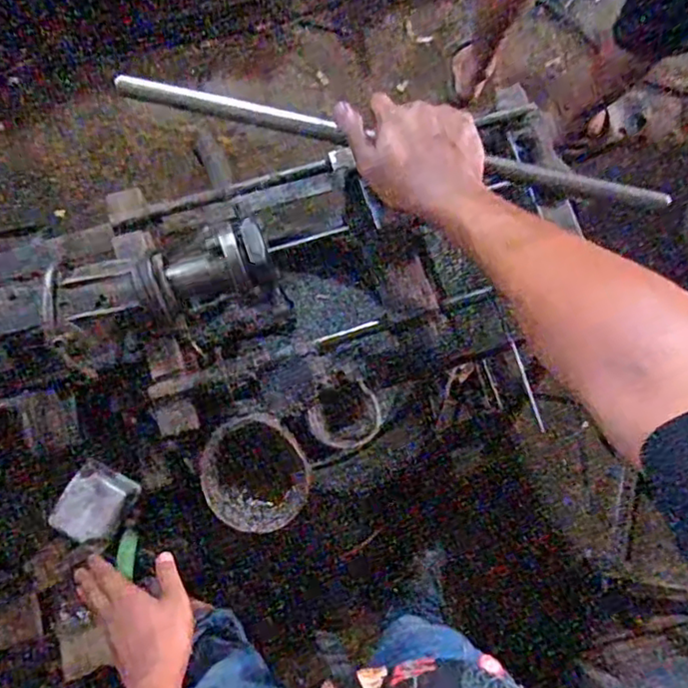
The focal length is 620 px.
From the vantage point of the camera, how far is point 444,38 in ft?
5.02

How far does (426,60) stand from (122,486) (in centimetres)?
132.2

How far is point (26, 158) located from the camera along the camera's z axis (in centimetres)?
153.8

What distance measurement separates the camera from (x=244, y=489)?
69.7cm

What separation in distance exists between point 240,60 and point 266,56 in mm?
66

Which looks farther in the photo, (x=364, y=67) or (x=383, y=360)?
(x=364, y=67)

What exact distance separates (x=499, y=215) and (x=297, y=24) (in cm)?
133.2

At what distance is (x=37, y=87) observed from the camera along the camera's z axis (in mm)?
1511

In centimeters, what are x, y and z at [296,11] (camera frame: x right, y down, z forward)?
(-11.9, -82.3, 152.9)

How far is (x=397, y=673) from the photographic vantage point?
0.54 metres

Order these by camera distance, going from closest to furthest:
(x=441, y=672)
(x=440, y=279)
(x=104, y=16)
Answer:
1. (x=441, y=672)
2. (x=440, y=279)
3. (x=104, y=16)

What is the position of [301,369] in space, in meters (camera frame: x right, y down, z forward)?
(-0.048, 0.029, 0.695)

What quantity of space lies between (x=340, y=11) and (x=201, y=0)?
33.9 cm

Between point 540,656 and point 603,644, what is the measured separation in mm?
68

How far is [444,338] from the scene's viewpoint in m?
0.68

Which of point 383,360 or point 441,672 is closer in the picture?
point 441,672

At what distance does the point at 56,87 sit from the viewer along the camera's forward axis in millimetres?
1506

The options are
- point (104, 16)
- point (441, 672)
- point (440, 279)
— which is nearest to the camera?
point (441, 672)

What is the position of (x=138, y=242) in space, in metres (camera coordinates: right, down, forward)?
(-0.240, -0.119, 0.721)

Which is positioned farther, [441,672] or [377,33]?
[377,33]

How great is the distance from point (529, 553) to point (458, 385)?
19.6 cm

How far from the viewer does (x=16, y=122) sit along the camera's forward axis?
152.7 centimetres

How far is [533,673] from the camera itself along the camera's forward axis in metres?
0.65
